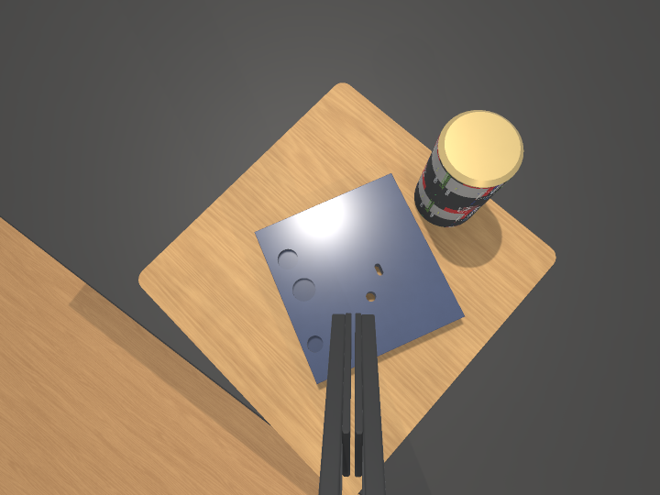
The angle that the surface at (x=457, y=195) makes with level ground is 90°.
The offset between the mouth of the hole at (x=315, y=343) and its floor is 6 millimetres.
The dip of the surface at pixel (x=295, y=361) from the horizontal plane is 0°.
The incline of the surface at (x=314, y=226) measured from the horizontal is 0°.
